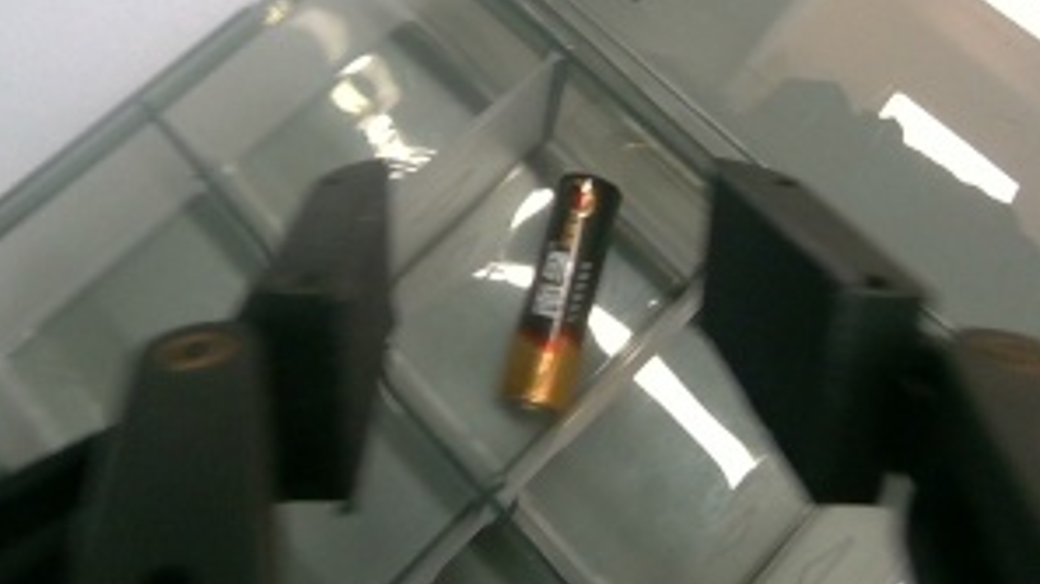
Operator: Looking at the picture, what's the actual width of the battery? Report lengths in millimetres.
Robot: 13
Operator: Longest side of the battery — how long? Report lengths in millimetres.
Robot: 49
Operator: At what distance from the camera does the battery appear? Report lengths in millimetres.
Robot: 157
